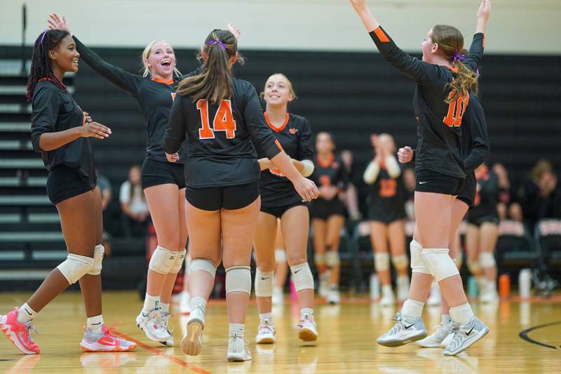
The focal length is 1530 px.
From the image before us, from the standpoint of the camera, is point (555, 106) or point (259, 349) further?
point (555, 106)

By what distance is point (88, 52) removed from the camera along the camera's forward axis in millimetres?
9359

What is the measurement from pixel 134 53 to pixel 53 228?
286 cm

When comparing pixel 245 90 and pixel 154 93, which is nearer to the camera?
pixel 245 90

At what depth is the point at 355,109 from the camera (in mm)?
23125

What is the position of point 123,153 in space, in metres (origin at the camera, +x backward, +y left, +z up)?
(-21.97, 2.27, 0.48)

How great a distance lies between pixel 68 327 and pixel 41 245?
8432mm

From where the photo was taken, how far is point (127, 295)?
19.6 meters

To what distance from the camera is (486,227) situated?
1745cm

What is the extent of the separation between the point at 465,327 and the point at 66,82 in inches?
561

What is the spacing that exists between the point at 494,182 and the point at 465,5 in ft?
19.3

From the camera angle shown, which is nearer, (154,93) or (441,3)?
(154,93)

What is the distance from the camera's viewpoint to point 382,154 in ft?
55.5

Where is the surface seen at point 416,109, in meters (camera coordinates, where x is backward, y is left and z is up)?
(-8.50, -0.76, 0.43)

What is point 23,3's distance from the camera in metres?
20.7

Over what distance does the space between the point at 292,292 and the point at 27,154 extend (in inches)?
185

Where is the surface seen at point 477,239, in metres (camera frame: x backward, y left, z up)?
(-17.69, -2.29, -0.61)

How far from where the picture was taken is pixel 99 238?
898cm

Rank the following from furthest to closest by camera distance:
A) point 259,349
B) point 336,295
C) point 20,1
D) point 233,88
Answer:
point 20,1 → point 336,295 → point 259,349 → point 233,88

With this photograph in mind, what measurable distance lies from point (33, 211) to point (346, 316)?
26.1 feet

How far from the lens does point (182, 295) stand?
15.1 meters

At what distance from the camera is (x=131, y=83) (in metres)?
9.41

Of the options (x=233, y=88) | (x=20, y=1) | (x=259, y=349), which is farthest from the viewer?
(x=20, y=1)
